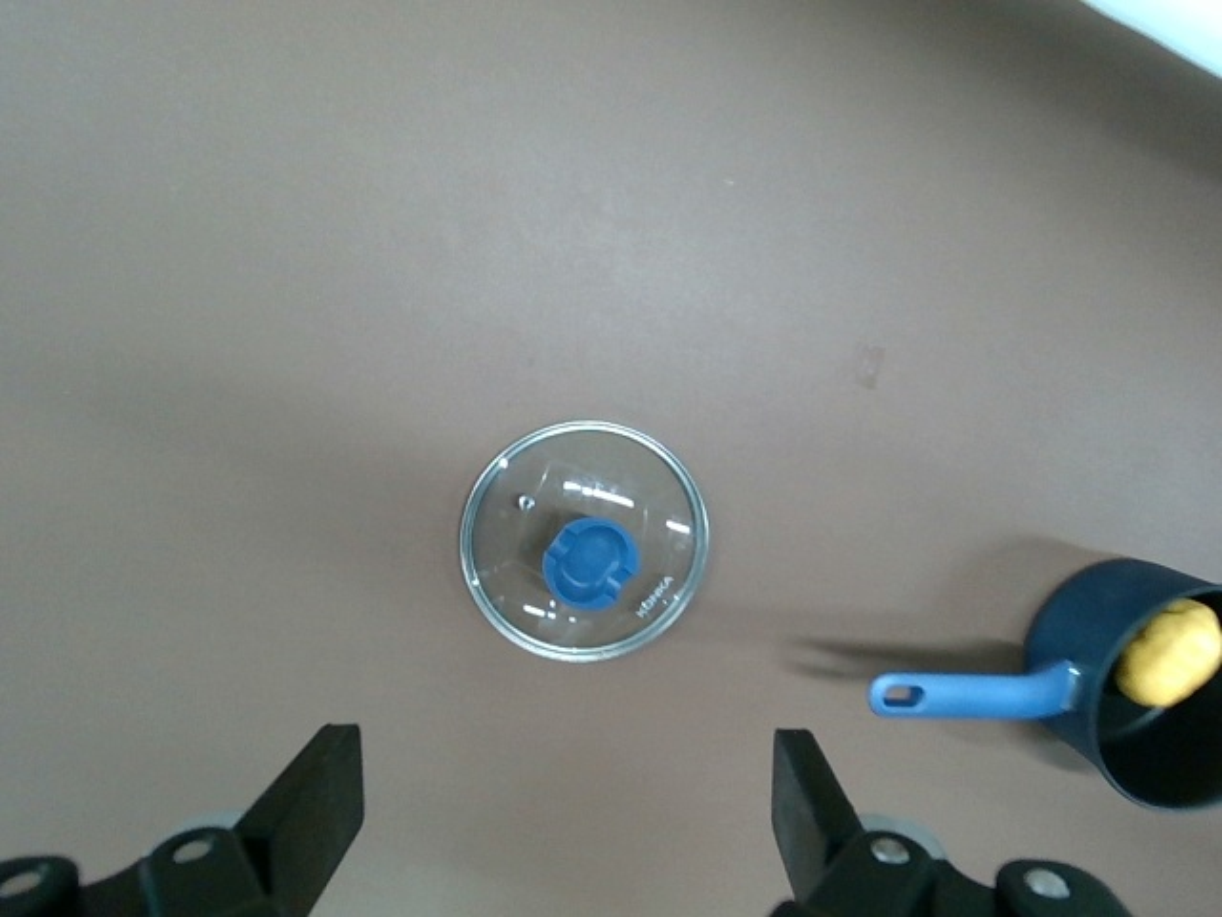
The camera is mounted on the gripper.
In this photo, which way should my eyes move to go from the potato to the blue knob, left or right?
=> Left.
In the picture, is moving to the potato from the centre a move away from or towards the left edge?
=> Away from.
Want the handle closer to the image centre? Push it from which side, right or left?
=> Right.
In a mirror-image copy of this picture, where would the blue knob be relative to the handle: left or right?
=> Right.
